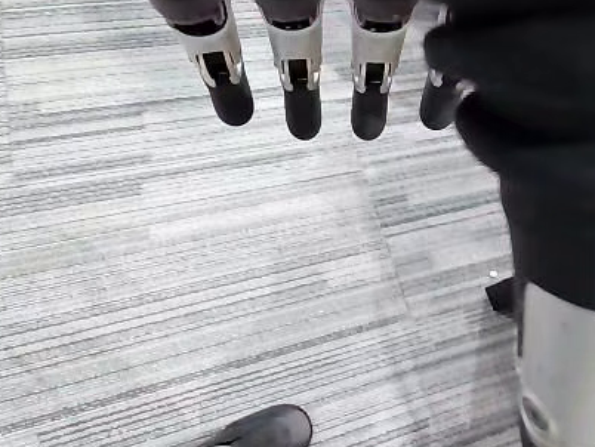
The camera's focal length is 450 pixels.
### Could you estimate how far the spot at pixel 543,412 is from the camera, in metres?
Its depth is about 0.083 m.

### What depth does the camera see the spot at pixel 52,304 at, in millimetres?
It's about 562 mm away.

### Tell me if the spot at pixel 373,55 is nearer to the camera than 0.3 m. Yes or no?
Yes.

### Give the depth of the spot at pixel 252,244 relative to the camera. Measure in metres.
It's 0.605 m away.

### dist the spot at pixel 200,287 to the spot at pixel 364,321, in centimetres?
Best guess: 21.6 cm.

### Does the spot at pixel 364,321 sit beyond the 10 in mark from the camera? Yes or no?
Yes.

